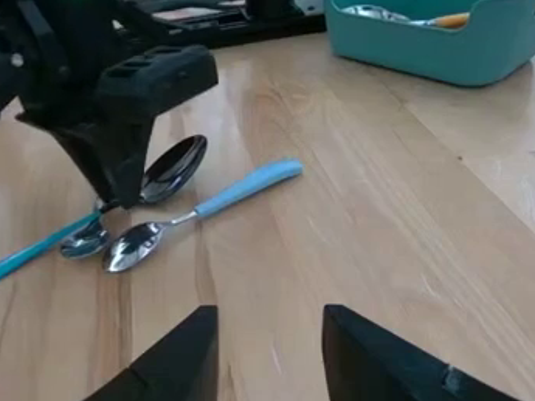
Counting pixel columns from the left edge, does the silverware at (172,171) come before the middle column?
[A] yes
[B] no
[A]
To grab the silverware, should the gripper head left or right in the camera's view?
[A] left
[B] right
[A]
